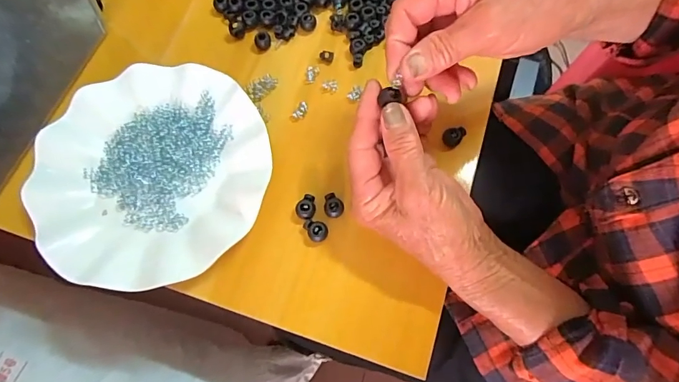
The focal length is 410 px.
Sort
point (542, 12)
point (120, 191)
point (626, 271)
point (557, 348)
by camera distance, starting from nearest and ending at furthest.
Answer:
point (542, 12) → point (557, 348) → point (626, 271) → point (120, 191)

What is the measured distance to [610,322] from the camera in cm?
26.6

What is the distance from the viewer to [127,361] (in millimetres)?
408

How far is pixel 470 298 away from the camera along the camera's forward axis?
277mm

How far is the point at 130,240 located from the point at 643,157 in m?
0.373

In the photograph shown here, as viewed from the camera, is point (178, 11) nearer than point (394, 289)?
No

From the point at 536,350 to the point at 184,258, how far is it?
0.254m

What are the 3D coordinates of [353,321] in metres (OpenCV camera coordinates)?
(0.010, 0.096, 0.300)

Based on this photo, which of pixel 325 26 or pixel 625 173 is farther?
pixel 325 26

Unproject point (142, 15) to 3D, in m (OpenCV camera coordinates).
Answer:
(-0.195, -0.174, 0.404)

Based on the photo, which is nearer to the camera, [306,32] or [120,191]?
[120,191]

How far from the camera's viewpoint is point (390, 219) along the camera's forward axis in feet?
0.885

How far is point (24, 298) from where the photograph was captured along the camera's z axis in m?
0.448

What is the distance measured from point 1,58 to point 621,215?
464 mm

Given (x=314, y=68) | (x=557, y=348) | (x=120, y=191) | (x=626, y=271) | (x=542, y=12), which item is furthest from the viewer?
(x=314, y=68)

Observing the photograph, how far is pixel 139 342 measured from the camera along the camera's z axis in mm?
432

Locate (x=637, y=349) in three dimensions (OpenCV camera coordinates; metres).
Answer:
(0.195, 0.103, 0.266)

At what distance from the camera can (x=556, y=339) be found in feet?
0.872

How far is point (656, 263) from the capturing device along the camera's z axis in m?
0.279

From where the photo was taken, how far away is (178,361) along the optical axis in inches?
16.48

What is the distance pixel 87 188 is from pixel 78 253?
0.184 ft

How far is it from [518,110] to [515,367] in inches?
10.01

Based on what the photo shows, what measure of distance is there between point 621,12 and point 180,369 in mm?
476
